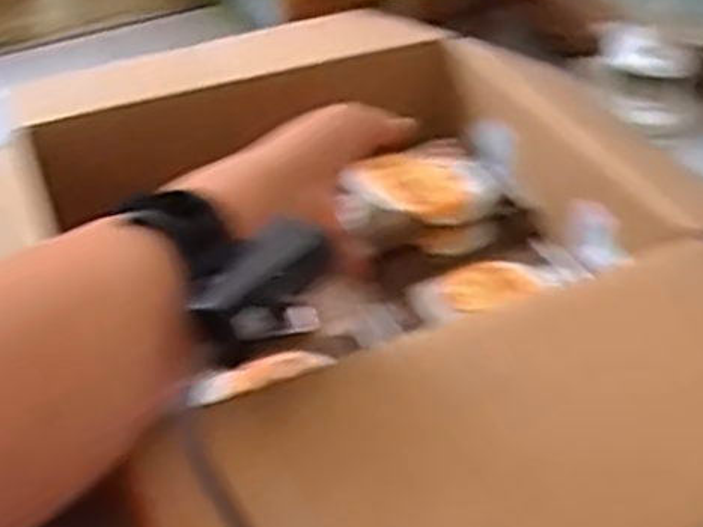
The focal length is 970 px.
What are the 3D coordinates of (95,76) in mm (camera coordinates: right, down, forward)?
(-201, -149, 778)

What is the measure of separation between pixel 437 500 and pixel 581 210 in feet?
0.864

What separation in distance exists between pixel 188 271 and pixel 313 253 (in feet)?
0.177

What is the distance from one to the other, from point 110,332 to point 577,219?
321 millimetres

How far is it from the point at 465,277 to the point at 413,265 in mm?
38

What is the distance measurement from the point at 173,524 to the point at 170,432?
3.5 centimetres

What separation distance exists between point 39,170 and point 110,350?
0.320 meters

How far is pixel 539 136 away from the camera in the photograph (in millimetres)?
625

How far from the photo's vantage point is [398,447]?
0.408 m

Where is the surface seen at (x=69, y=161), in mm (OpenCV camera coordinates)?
(-191, -70, 678)

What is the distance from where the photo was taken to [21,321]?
0.385 metres

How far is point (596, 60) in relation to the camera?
861mm

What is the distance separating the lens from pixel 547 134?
2.024 ft

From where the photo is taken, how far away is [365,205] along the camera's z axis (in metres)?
0.642

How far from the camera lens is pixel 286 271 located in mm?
413

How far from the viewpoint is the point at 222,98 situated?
0.674 metres

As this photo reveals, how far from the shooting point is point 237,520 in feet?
1.276

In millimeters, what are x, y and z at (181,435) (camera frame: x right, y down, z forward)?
(-67, 68, 400)
